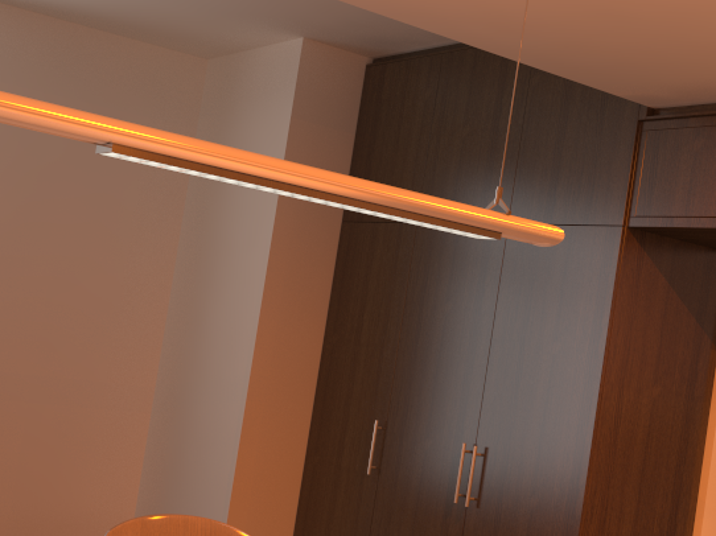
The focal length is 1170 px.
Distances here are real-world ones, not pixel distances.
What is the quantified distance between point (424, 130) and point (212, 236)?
1433 millimetres

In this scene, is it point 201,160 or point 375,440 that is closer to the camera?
point 201,160

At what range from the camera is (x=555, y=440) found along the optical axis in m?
4.53

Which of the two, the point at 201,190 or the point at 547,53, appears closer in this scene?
the point at 547,53

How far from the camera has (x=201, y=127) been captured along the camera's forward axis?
6648mm

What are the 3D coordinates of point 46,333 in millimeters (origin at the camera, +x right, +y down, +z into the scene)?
(-1671, 351, 6284)

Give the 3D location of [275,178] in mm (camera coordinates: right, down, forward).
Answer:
(-152, -164, 2156)

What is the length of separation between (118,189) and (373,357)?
185 centimetres

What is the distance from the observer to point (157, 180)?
6581mm

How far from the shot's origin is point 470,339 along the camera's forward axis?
16.5 ft

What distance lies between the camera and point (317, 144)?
5.92 metres

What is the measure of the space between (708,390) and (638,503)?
571 mm

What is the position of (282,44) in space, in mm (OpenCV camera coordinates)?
(-390, -1150, 6020)

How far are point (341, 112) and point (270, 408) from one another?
154cm

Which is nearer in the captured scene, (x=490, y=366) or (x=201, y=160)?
(x=201, y=160)

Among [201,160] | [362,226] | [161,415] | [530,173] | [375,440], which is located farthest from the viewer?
[161,415]

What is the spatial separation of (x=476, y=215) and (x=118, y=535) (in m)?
1.26

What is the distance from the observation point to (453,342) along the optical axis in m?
5.13

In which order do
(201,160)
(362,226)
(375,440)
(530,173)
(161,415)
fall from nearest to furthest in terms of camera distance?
(201,160), (530,173), (375,440), (362,226), (161,415)

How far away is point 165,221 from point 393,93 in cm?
161

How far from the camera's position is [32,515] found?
628 cm

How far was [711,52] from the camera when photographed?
11.7 ft

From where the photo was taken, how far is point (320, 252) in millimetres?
5957
